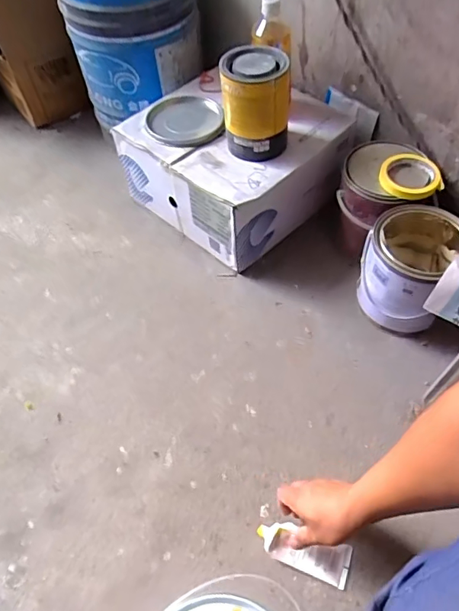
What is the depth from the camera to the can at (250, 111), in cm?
79.2
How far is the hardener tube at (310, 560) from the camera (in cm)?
61.6
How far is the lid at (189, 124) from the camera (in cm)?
88.7
